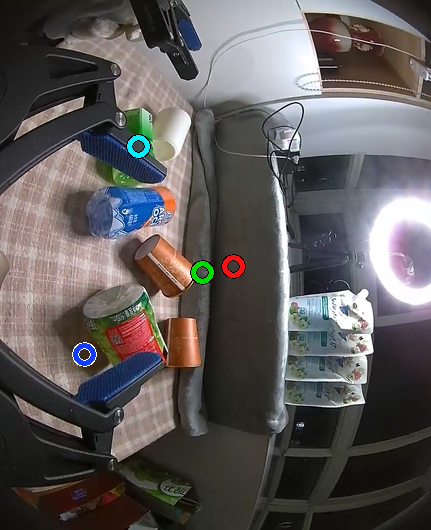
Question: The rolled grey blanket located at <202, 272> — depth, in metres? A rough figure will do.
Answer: About 0.41 m

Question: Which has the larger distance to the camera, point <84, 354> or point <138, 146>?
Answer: Point <84, 354>

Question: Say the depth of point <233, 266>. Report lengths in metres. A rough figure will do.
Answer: About 0.42 m

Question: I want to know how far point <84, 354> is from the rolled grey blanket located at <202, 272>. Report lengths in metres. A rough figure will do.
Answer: About 0.27 m

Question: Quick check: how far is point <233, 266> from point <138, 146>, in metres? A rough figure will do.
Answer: About 0.35 m

